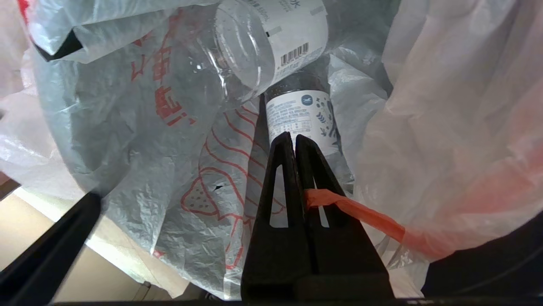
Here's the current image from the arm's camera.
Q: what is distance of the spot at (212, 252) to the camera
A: Approximately 204 mm.
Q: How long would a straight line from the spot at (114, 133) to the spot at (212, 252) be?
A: Approximately 110 mm.
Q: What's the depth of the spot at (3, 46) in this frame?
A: Approximately 424 mm.
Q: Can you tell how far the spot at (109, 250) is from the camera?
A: Approximately 934 mm.
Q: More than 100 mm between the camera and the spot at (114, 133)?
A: Yes.
